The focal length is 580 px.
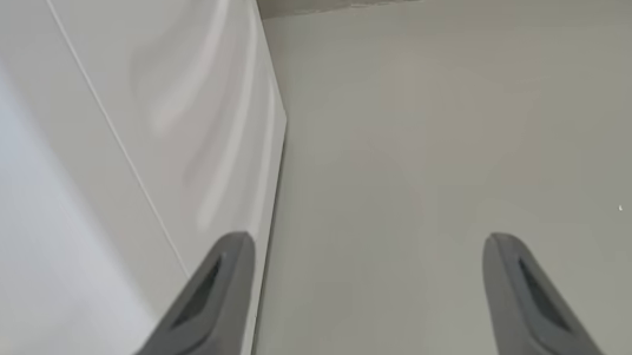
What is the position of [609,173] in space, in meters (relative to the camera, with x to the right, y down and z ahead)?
(0.336, -0.004, 0.652)

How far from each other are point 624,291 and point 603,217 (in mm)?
98

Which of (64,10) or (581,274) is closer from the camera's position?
(64,10)

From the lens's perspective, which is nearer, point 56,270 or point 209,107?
point 56,270

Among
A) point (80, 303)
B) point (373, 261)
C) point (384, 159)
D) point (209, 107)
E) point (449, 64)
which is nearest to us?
point (80, 303)

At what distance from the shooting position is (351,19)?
1040mm

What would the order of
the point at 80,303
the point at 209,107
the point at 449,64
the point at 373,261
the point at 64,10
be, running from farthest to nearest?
the point at 449,64, the point at 373,261, the point at 209,107, the point at 80,303, the point at 64,10

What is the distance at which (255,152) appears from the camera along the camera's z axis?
0.630 m

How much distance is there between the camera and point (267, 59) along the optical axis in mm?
739

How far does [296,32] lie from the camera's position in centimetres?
103.8

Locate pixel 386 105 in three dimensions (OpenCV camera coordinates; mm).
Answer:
(98, -102, 826)

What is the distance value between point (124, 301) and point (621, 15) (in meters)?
0.879

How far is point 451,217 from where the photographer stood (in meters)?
0.644

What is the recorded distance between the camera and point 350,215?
0.674 metres

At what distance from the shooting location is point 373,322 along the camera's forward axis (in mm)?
559

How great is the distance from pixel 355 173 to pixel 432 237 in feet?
0.473

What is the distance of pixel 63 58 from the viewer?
11.36 inches

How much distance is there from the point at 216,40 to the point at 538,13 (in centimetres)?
63.5

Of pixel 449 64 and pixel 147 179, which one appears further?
pixel 449 64

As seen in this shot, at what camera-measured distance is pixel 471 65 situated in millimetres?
867

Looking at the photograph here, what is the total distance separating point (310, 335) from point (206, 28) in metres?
0.300

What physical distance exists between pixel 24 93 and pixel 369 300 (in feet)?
1.318

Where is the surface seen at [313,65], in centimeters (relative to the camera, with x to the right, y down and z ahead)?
(-0.7, -17.8, 94.0)
